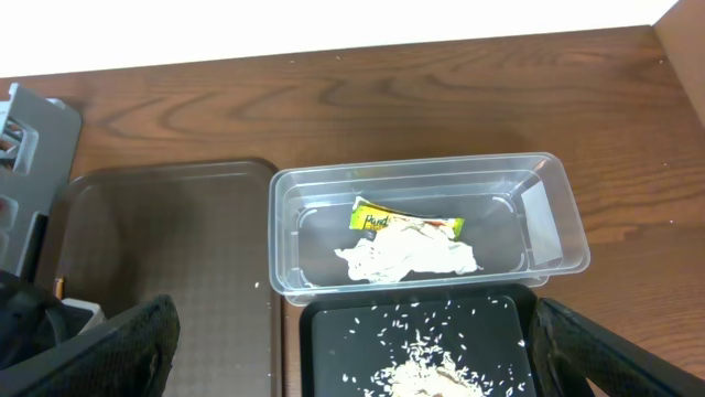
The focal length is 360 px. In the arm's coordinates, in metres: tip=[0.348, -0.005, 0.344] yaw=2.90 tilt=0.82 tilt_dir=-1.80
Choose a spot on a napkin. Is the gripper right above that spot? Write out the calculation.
Napkin: at (408, 259)
Where the gripper would land: (356, 342)
Gap right in the image ≈ 0.062 m
Gap up in the image ≈ 0.092 m
Image right, in the arm's axes = (cos(yaw), sin(yaw)) = (cos(2.90), sin(2.90)) = (-0.971, 0.239)
Image up, in the arm's axes = (-sin(yaw), cos(yaw)) = (-0.239, -0.971)
Move = gap right * image right + gap up * image up = 0.062 * (-0.971, 0.239) + 0.092 * (-0.239, -0.971) = (-0.082, -0.075) m
New position = tip + move = (0.348, -0.005) + (-0.082, -0.075) = (0.266, -0.080) m
Distance to move = sqrt((-0.082)^2 + (-0.075)^2) = 0.111 m
Lined up (within 0.02 m)? 0.111 >= 0.02, so no
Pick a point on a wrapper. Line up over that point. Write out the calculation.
Wrapper: at (402, 222)
Where the gripper would land: (356, 342)
Gap right in the image ≈ 0.057 m
Gap up in the image ≈ 0.138 m
Image right, in the arm's axes = (cos(yaw), sin(yaw)) = (cos(2.90), sin(2.90)) = (-0.971, 0.239)
Image up, in the arm's axes = (-sin(yaw), cos(yaw)) = (-0.239, -0.971)
Move = gap right * image right + gap up * image up = 0.057 * (-0.971, 0.239) + 0.138 * (-0.239, -0.971) = (-0.088, -0.120) m
New position = tip + move = (0.348, -0.005) + (-0.088, -0.120) = (0.260, -0.125) m
Distance to move = sqrt((-0.088)^2 + (-0.120)^2) = 0.149 m
Already lined up (within 0.02 m)? 0.149 >= 0.02, so no
